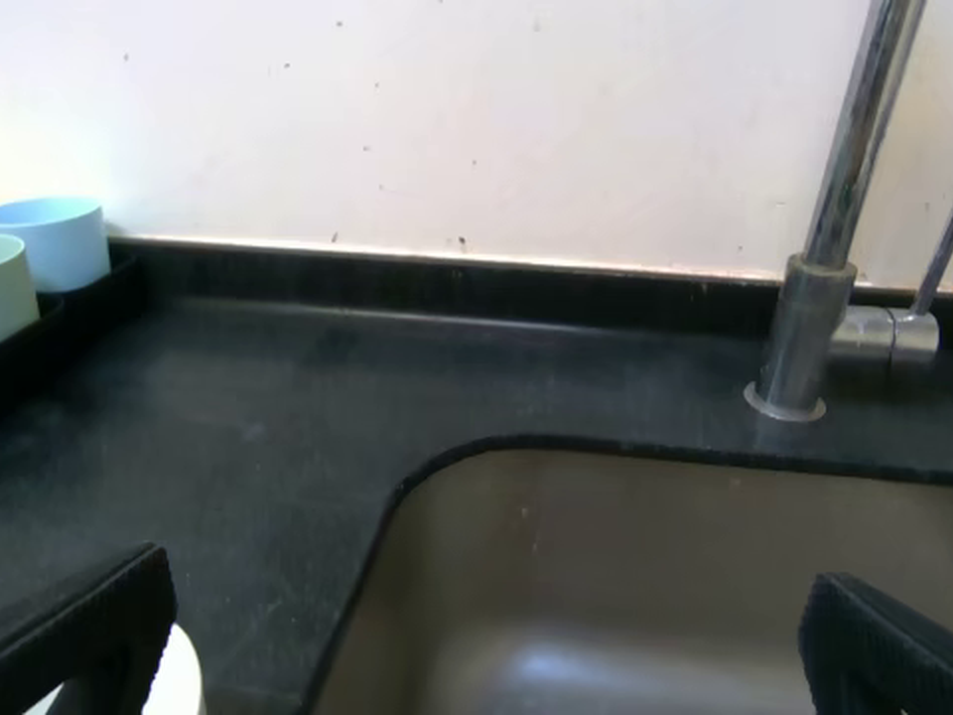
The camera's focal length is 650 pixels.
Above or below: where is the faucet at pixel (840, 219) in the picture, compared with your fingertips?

Above

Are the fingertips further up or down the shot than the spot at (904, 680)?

Up

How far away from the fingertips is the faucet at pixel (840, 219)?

About 335 mm

